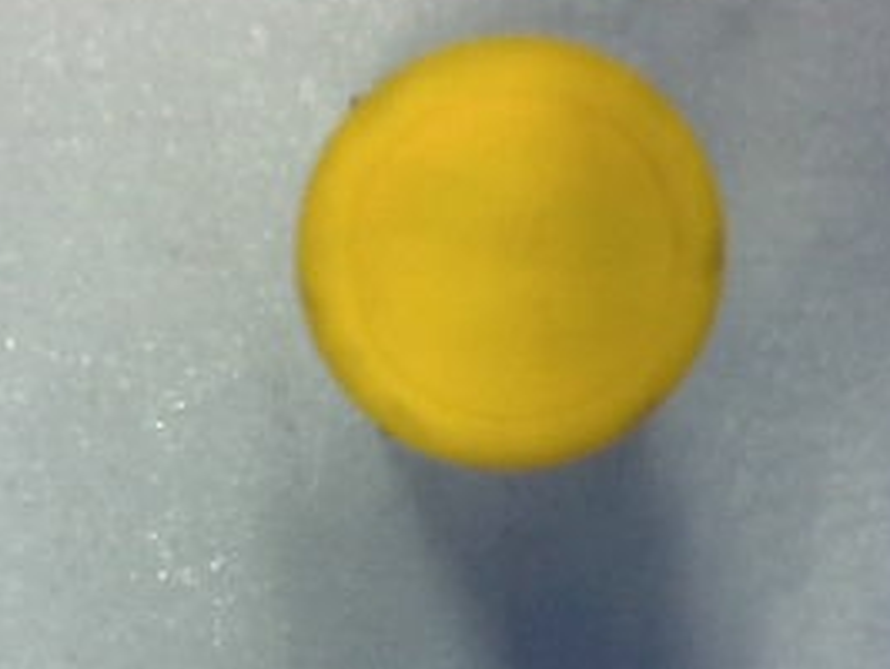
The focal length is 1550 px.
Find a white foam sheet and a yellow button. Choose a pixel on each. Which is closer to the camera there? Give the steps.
White foam sheet: pixel (58, 1), depth ≈ 21.9 cm
Yellow button: pixel (510, 235), depth ≈ 15.8 cm
Depths: 15.8 < 21.9
Closer to the camera: yellow button
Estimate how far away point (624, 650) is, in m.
0.24
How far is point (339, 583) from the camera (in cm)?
23.6
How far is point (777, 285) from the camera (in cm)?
22.9
